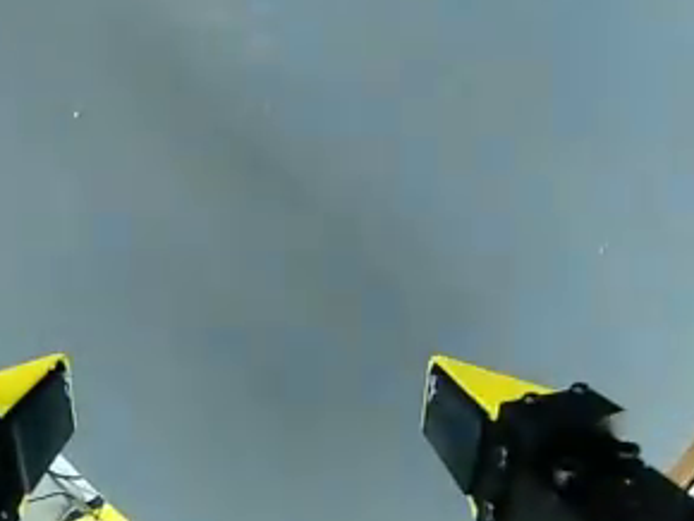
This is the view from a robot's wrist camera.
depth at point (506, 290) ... 311 millimetres
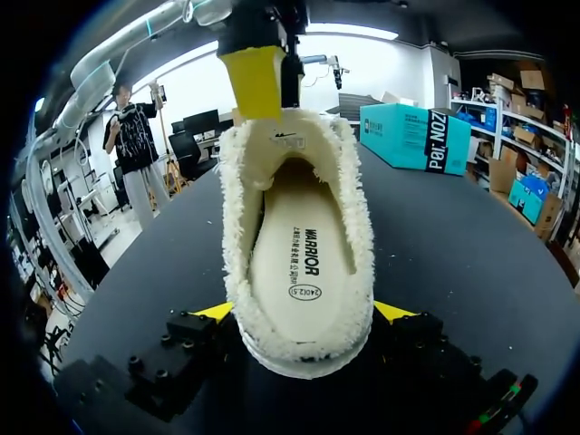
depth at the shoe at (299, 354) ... 57 millimetres
